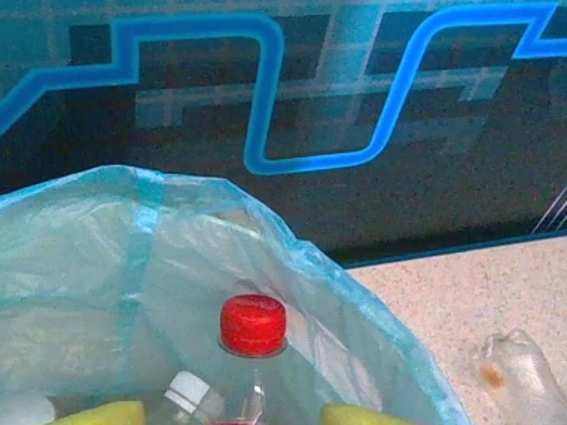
Query: How much distance separates the camera from point <161, 119>?
Result: Approximately 16.5 inches.
Query: Between point <420, 131> and point <240, 214>, how far is it?
Result: Approximately 12.7 inches.
Query: Which has the lower depth value, point <308, 338> or point <535, 229>?
Result: Point <308, 338>.
Query: Which is nearer to the camera, would you say: point <420, 131> or point <484, 174>?
Result: Point <420, 131>.
Query: Is point <240, 214> located more distant from the camera compared to point <418, 116>? True or false?
Result: False.
Query: How far is point <535, 229> located from point <418, 116>?
Result: Approximately 12.1 inches.
